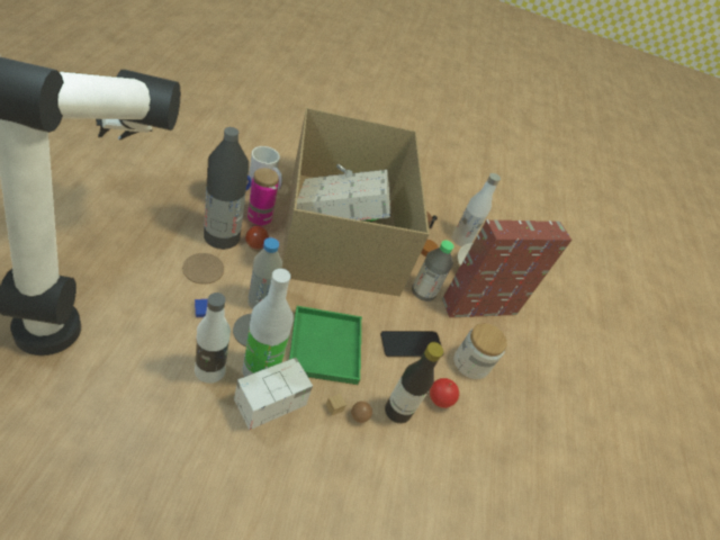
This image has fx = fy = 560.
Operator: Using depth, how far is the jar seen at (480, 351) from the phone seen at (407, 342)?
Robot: The distance separating the jar seen at (480, 351) and the phone seen at (407, 342) is roughly 17 cm.
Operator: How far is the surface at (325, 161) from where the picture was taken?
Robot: From where the picture was taken, the surface at (325, 161) is about 156 cm away.
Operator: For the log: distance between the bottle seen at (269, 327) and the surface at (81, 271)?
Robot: The estimated distance from the surface at (81, 271) to the bottle seen at (269, 327) is 50 cm.
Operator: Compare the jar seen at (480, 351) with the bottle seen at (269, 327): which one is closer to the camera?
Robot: Of the jar seen at (480, 351) and the bottle seen at (269, 327), the camera is closer to the bottle.
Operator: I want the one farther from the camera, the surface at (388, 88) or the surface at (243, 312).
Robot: As for the surface at (388, 88) and the surface at (243, 312), the farther away is the surface at (388, 88).
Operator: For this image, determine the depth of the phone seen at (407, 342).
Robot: The range from the camera to the phone seen at (407, 342) is 128 cm.
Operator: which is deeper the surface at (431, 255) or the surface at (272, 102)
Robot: In this photo, of the surface at (431, 255) and the surface at (272, 102), the more distant one is the surface at (272, 102).
